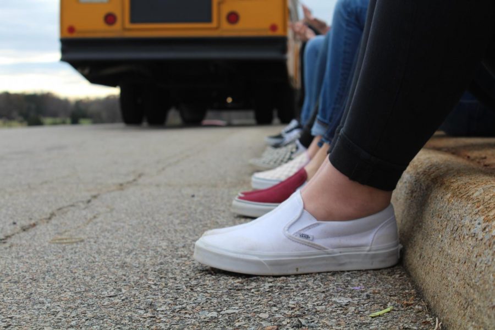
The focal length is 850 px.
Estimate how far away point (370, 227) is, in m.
1.124
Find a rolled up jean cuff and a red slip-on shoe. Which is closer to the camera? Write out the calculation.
Rolled up jean cuff: at (364, 165), depth ≈ 103.4 cm
Red slip-on shoe: at (268, 196), depth ≈ 142.8 cm
Comparison: 103.4 < 142.8
Closer to the camera: rolled up jean cuff
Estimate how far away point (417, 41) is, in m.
0.960
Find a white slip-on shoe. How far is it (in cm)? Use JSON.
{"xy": [302, 243], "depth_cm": 111.7}
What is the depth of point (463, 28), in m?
0.941
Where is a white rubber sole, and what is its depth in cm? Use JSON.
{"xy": [297, 260], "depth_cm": 111.5}
